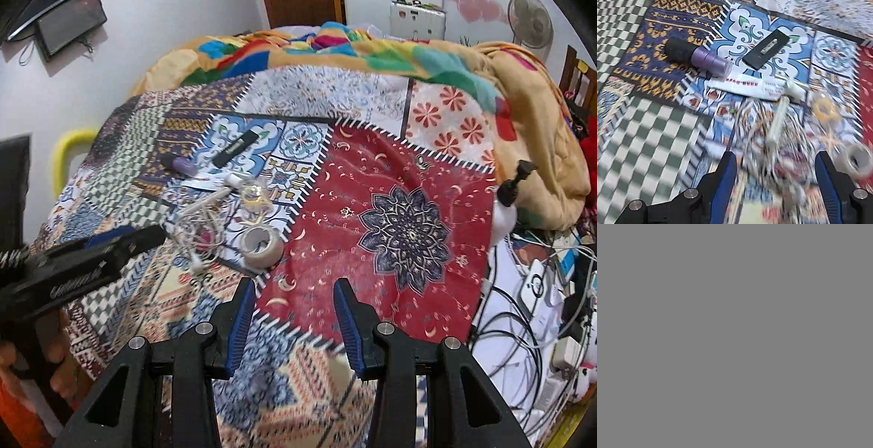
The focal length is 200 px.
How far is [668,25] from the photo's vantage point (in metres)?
0.25

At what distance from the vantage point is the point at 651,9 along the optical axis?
254 millimetres

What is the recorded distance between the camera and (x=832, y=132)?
19.0 centimetres

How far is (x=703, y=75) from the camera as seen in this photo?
221 mm

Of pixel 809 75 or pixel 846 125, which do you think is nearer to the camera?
pixel 846 125

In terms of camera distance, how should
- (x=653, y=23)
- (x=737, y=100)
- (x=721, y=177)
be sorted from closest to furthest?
(x=721, y=177), (x=737, y=100), (x=653, y=23)

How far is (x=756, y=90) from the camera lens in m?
0.21

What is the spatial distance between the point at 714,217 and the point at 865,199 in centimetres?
6.3

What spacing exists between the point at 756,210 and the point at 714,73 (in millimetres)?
147

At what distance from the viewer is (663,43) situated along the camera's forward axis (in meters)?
0.24

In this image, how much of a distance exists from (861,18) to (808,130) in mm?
210

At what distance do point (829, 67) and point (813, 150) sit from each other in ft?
0.41

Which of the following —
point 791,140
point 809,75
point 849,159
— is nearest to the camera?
point 849,159

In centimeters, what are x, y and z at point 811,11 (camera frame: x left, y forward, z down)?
(-10.8, 25.0, -15.4)

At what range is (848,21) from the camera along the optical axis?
0.23 metres

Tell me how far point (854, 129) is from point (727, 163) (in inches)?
6.41

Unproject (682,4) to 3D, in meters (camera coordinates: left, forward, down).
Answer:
(0.085, 0.254, -0.157)

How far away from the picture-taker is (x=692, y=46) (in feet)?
0.69

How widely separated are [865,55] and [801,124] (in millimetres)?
160

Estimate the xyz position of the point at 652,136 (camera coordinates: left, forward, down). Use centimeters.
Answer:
(8.4, 18.4, 2.4)

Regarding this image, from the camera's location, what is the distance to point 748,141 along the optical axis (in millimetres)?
185

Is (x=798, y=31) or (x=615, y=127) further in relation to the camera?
(x=798, y=31)
